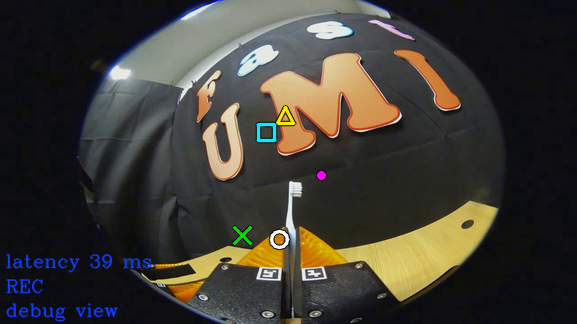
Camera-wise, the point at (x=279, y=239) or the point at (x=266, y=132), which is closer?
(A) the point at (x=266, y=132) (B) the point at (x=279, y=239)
(B)
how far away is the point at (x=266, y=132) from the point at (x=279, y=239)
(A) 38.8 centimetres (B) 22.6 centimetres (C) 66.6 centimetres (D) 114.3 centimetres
(A)
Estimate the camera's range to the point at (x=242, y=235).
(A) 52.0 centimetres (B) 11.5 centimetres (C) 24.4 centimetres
(A)
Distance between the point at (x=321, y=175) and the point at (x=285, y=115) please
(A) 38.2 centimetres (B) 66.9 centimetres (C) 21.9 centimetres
(C)
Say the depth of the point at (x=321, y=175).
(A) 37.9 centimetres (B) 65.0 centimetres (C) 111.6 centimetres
(A)
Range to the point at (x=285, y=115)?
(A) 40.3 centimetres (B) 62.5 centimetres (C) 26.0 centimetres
(A)
